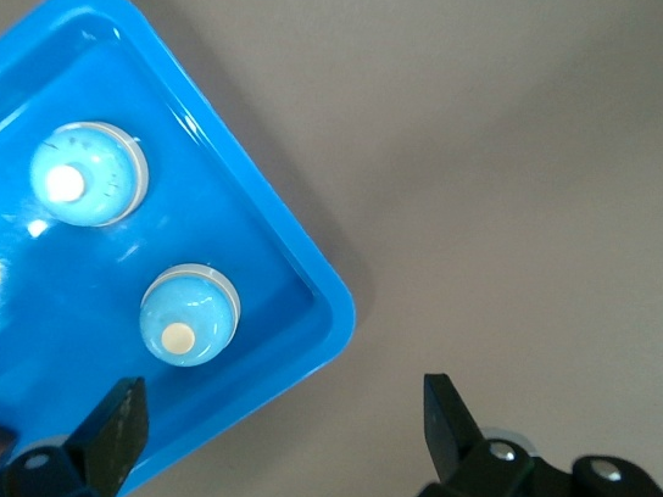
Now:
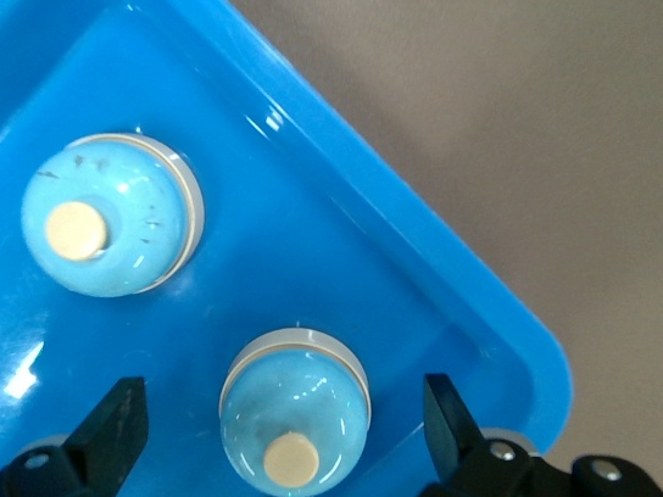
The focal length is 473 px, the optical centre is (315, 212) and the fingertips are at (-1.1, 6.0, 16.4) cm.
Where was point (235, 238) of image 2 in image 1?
[167, 199]
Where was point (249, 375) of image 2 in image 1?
[162, 287]
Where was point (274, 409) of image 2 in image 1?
[173, 308]
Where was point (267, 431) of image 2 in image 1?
[166, 320]
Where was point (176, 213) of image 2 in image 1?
[128, 180]
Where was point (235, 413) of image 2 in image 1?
[150, 308]
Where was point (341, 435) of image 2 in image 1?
[213, 332]
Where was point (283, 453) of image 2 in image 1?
[173, 334]
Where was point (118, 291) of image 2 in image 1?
[85, 223]
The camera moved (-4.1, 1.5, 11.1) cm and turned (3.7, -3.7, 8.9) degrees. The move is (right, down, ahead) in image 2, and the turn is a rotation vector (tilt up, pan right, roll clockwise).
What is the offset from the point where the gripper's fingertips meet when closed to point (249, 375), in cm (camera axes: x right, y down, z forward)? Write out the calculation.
Same point in image 1: (162, 287)
Lens distortion: small
With the camera's turn undone = (162, 287) rotated by (-3.7, 3.7, -8.9) degrees = (209, 337)
Shift in x = 209 − 249 = -40 px
Pixels from centre = 209 − 315 = -106 px
Depth = (focal length × move right − pixels from centre × move ahead) ÷ shift = (473 × (-4.1) − (-106) × 11.1) ÷ (-40) = (-1939.3 − (-1176.6)) ÷ (-40) = -762.7 ÷ (-40) = 19.1 cm
Right of the camera = (x − centre x) × depth ÷ focal length = (249 − 315) × 19.1 ÷ 473 = -2.7 cm
Down from the camera = (y − centre y) × depth ÷ focal length = (375 − 212) × 19.1 ÷ 473 = 6.6 cm
From the fingertips = (right, down, depth) − fingertips = (-2.7, 6.6, 19.1) − (-1.1, 6.0, 16.4) = (-1.6, 0.6, 2.7) cm
Would closing now pinch that exact spot? no
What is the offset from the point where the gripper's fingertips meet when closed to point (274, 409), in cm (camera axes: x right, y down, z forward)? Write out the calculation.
Same point in image 1: (173, 308)
Lens distortion: small
With the camera's turn undone = (173, 308) rotated by (-3.7, 3.7, -8.9) degrees = (222, 357)
Shift in x = 222 − 274 = -52 px
Pixels from centre = 222 − 315 = -93 px
Depth = (focal length × move right − pixels from centre × move ahead) ÷ shift = (473 × (-4.1) − (-93) × 11.1) ÷ (-52) = (-1939.3 − (-1032.3)) ÷ (-52) = -907 ÷ (-52) = 17.4 cm
Right of the camera = (x − centre x) × depth ÷ focal length = (274 − 315) × 17.4 ÷ 473 = -1.5 cm
Down from the camera = (y − centre y) × depth ÷ focal length = (409 − 212) × 17.4 ÷ 473 = 7.2 cm
From the fingertips = (right, down, depth) − fingertips = (-1.5, 7.2, 17.4) − (-1.1, 6.0, 16.4) = (-0.4, 1.2, 1.0) cm
Would closing now pinch that exact spot? maybe
